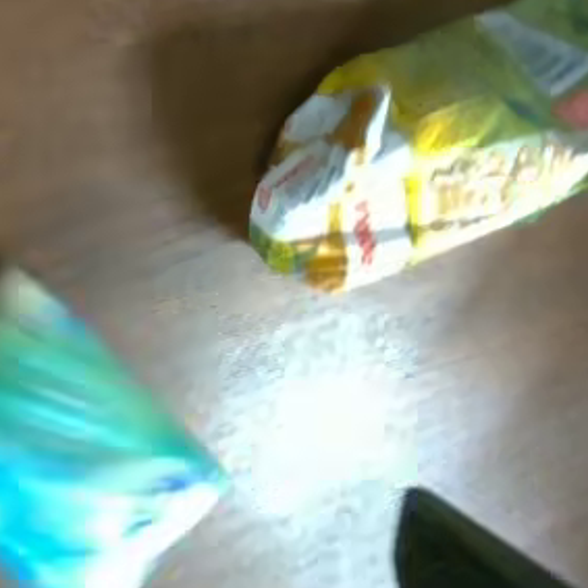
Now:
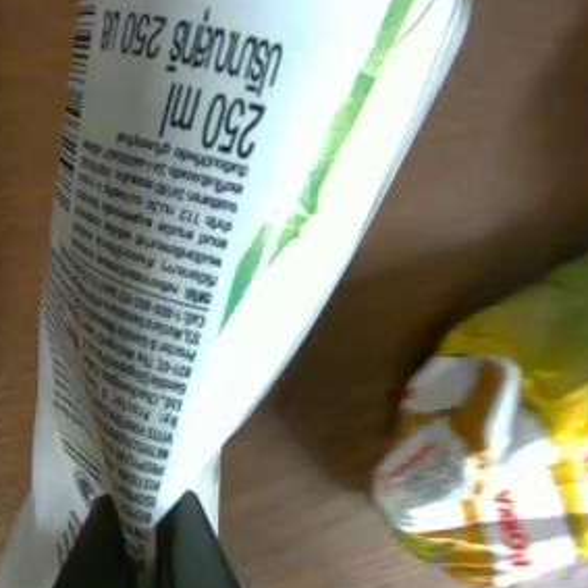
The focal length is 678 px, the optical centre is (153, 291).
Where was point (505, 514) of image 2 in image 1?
[361, 223]
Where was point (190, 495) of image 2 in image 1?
moved
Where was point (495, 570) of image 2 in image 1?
[345, 272]
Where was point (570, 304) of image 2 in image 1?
[427, 56]
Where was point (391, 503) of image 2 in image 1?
[265, 212]
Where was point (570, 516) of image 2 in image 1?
[410, 223]
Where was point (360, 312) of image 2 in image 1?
[251, 42]
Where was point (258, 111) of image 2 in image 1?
out of view
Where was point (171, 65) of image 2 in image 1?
out of view
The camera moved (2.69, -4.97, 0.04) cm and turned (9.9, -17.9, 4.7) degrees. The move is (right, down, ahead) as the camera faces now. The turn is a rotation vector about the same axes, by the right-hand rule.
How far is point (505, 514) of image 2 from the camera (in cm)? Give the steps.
In image 1: (361, 223)
Lens distortion: small
Corrected for the turn = (361, 223) rotated by (-9.9, 17.9, -4.7) degrees = (623, 311)
Disparity in y = 311 - 514 = -203 px
Pixels from centre = 311 - 291 = 20 px
Depth = (focal length * move down - pixels from centre * move ahead) / disparity = (678 * (-4.97) - 20 * 0.04) / (-203) = (-3369.66 - 0.8) / (-203) = -3370.46 / (-203) = 16.6 cm
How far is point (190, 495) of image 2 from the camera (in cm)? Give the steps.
In image 1: it moved, so can't triangulate
Depth by eye ~ 8.2 cm
